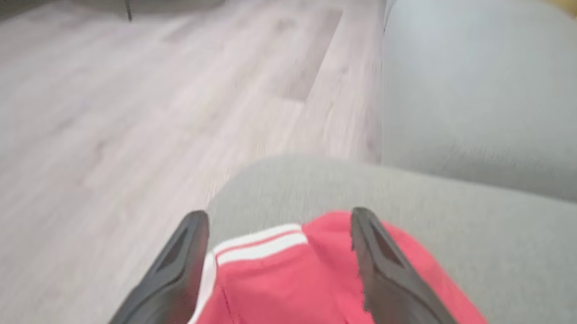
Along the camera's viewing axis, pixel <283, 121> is 1.162 m out.
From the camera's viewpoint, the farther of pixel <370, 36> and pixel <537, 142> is pixel <370, 36>.
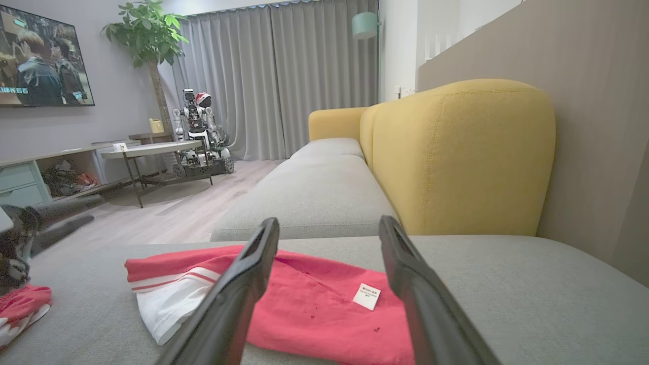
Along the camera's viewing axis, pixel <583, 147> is 0.492 m out.
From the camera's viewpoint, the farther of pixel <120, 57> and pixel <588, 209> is pixel <120, 57>.
